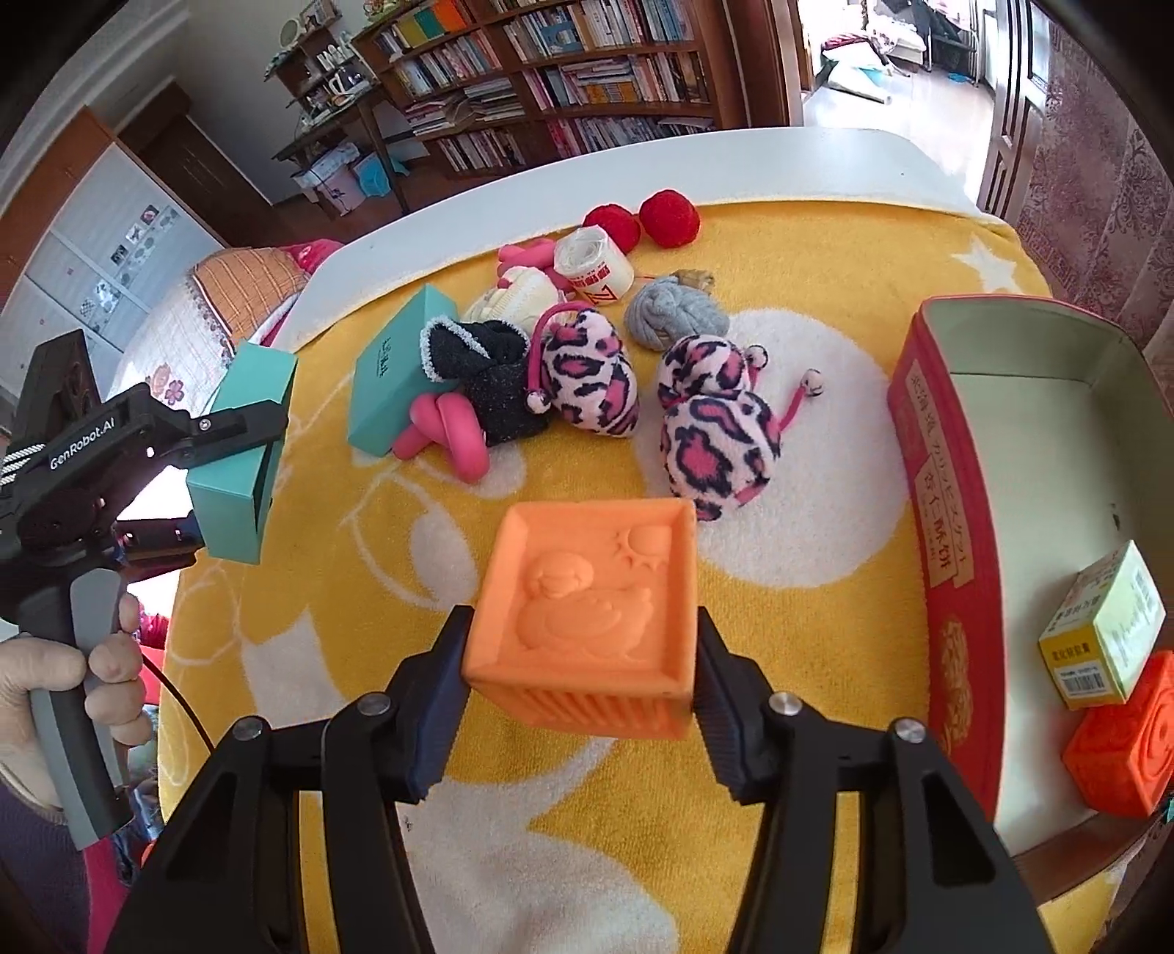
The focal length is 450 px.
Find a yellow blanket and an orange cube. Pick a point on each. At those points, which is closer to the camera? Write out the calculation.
Yellow blanket: at (548, 842), depth ~ 15.0 cm
Orange cube: at (585, 621), depth ~ 9.8 cm
Comparison: 9.8 < 15.0
Closer: orange cube
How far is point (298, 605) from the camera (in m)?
0.250
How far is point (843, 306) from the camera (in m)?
0.206
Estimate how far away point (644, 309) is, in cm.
20.9
